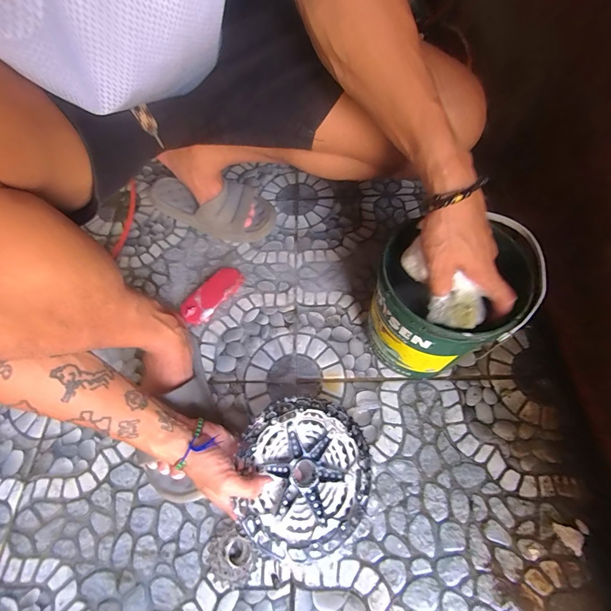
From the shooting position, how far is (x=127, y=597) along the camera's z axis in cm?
41.0

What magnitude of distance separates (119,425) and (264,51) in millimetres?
455

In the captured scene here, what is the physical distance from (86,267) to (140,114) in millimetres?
243

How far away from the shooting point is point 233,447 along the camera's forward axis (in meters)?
0.428

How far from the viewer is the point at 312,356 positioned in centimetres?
54.9

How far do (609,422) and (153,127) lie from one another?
71.1 centimetres

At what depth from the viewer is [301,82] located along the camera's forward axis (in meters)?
0.383

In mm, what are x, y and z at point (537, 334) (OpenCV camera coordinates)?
(389, 48, 537)

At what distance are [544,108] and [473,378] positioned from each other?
0.557m

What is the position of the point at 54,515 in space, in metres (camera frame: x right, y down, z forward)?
(-0.361, 0.302, 0.459)

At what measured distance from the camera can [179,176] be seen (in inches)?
22.90

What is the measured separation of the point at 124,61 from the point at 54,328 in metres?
0.204

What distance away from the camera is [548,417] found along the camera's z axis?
1.577 ft

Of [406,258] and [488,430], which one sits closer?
[406,258]

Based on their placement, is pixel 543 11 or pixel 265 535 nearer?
pixel 265 535

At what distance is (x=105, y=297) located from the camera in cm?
28.4

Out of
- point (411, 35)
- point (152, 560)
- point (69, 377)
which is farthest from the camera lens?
point (152, 560)

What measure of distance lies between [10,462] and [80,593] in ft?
0.750

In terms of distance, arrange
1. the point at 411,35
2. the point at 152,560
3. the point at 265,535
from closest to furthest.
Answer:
1. the point at 411,35
2. the point at 265,535
3. the point at 152,560

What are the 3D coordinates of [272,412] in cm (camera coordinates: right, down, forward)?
(-4.6, 14.7, 43.9)

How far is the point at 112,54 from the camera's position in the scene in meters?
0.223

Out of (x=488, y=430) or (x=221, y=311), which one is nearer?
(x=488, y=430)

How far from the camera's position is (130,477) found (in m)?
0.479
